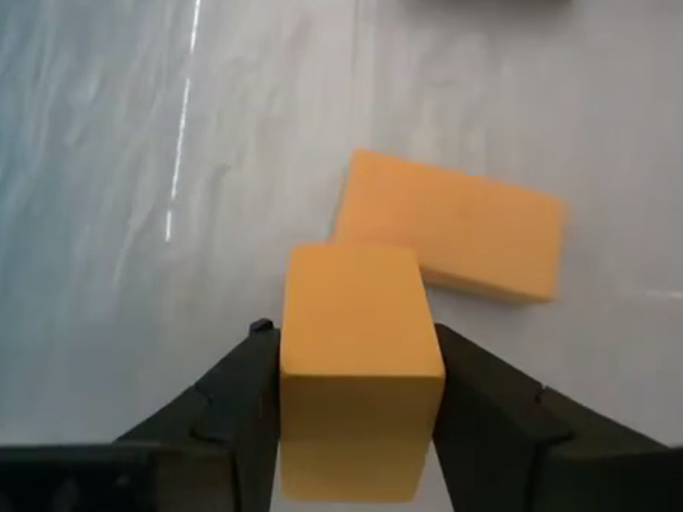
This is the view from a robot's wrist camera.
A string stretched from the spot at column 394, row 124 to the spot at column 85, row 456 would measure 14.3 cm.
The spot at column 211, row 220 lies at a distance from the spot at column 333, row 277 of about 5.5 cm.
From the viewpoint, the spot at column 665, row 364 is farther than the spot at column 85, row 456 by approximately 12.6 cm.
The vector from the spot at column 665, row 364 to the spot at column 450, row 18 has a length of 13.2 cm.
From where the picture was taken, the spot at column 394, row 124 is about 16.0 cm away.
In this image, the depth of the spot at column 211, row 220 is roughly 14.6 cm.
